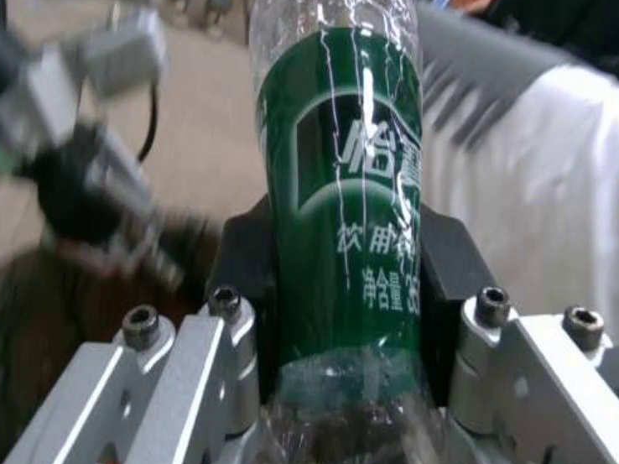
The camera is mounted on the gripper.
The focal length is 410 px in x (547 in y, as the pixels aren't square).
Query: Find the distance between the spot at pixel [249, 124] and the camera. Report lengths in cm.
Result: 130.4 cm
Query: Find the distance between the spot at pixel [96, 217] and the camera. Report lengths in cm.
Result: 25.7 cm
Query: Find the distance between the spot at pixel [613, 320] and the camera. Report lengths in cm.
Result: 37.8 cm
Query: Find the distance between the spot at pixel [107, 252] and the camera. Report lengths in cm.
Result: 27.0 cm
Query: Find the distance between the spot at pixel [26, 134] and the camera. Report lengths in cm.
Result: 21.6 cm
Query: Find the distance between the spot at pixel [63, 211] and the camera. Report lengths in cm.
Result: 24.7 cm
